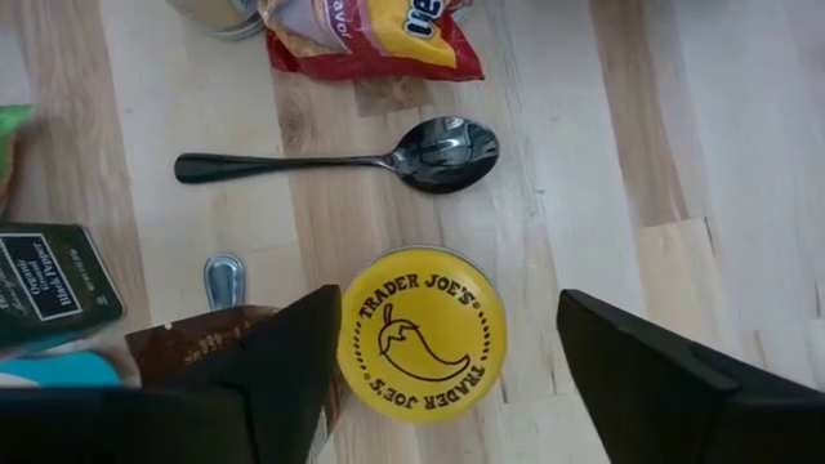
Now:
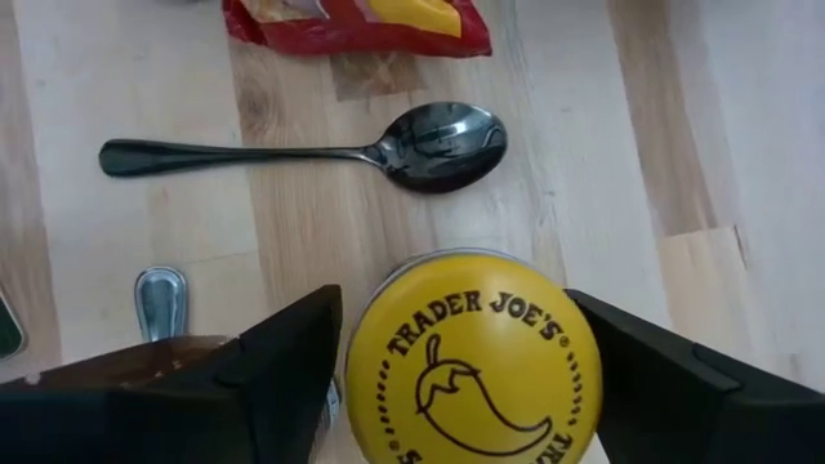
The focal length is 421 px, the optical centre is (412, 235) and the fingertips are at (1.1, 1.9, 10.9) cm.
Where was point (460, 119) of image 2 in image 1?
[454, 135]
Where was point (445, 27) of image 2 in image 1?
[443, 60]
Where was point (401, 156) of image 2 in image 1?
[410, 164]
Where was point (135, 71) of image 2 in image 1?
[200, 97]
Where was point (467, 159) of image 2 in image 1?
[457, 170]
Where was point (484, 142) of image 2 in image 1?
[472, 155]
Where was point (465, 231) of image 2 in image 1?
[467, 224]
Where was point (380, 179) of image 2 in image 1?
[396, 182]
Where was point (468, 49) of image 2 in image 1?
[464, 76]
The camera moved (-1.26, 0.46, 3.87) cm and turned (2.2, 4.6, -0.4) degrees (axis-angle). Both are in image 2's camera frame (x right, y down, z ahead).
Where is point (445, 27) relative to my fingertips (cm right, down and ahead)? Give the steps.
In image 1: (443, 60)
Lens distortion: small
Corrected for the turn = (443, 60) rotated by (-2.2, -4.6, 0.4) degrees = (410, 79)
Disparity in y = 79 - 27 = 52 px
Pixels from centre = 79 - 235 = -156 px
Depth = (focal length * move down - pixels from centre * move ahead) / disparity = (421 * 0.46 - (-156) * 3.87) / 52 = (193.66 - (-603.72)) / 52 = 797.38 / 52 = 15.3 cm
Right of the camera = (x - centre x) * depth / focal length = (445 - 412) * 15.3 / 421 = 1.2 cm
Down from the camera = (y - centre y) * depth / focal length = (27 - 235) * 15.3 / 421 = -7.6 cm
From the fingertips = (right, down, depth) - fingertips = (1.2, -7.6, 15.3) - (1.1, 1.9, 10.9) = (0.1, -9.5, 4.4) cm
Between the fingers? no
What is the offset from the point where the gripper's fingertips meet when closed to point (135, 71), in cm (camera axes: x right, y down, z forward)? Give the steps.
In image 1: (200, 97)
Lens distortion: small
Corrected for the turn = (200, 97) rotated by (-2.2, -4.6, 0.4) degrees = (160, 107)
Disparity in y = 107 - 71 = 36 px
Pixels from centre = 107 - 235 = -128 px
Depth = (focal length * move down - pixels from centre * move ahead) / disparity = (421 * 0.46 - (-128) * 3.87) / 36 = (193.66 - (-495.36)) / 36 = 689.02 / 36 = 19.1 cm
Right of the camera = (x - centre x) * depth / focal length = (135 - 412) * 19.1 / 421 = -12.6 cm
Down from the camera = (y - centre y) * depth / focal length = (71 - 235) * 19.1 / 421 = -7.4 cm
From the fingertips = (right, down, depth) - fingertips = (-12.6, -7.4, 19.1) - (1.1, 1.9, 10.9) = (-13.7, -9.3, 8.2) cm
Between the fingers? no
